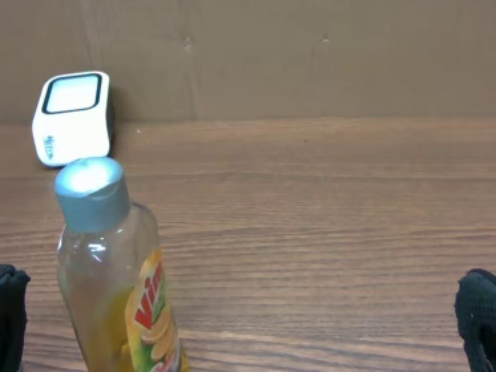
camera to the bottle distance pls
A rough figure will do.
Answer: ~20 centimeters
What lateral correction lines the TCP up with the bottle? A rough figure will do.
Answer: left by 7 centimeters
